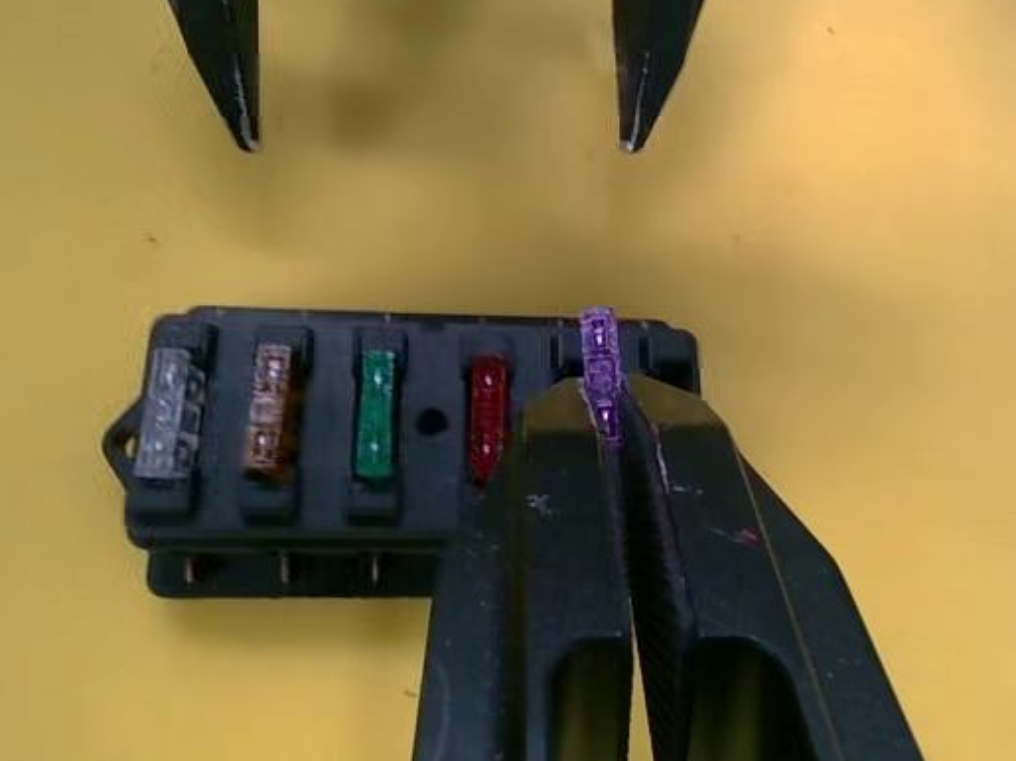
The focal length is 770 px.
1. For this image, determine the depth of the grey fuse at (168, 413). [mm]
112 mm.
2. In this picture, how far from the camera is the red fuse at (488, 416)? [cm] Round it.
Roughly 12 cm from the viewpoint.
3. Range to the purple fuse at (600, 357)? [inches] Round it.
The depth is 4 in.
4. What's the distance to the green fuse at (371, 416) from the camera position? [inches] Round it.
5 in.
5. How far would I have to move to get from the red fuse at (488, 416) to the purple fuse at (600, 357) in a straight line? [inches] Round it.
That's roughly 1 in.
